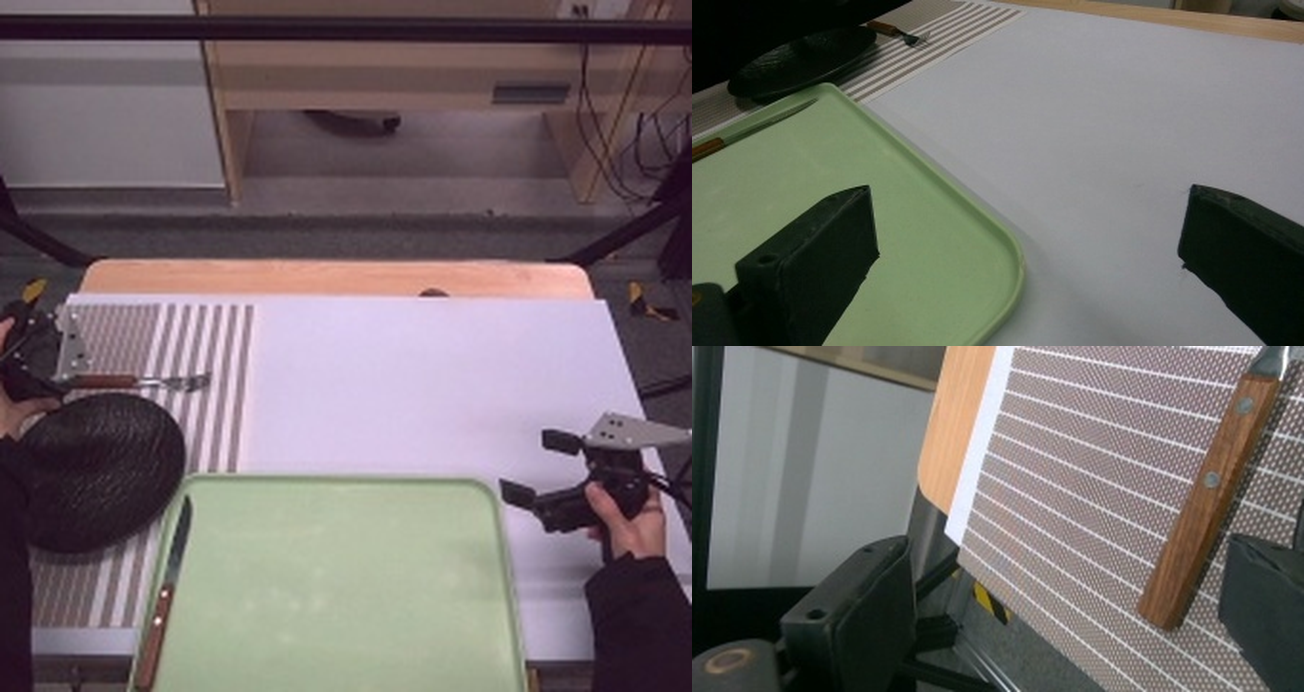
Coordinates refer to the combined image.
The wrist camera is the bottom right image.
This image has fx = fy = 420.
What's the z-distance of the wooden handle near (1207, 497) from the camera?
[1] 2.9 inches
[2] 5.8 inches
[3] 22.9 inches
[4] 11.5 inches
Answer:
2
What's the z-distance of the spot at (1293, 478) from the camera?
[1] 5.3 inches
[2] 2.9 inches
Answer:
1
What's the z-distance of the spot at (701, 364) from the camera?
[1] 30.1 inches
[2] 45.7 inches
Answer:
1
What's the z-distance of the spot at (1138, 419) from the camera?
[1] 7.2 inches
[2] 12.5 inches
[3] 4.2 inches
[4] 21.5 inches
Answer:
1
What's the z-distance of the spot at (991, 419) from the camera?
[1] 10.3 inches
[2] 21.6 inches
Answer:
1
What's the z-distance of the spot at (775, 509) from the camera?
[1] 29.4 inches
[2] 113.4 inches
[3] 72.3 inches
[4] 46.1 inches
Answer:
4
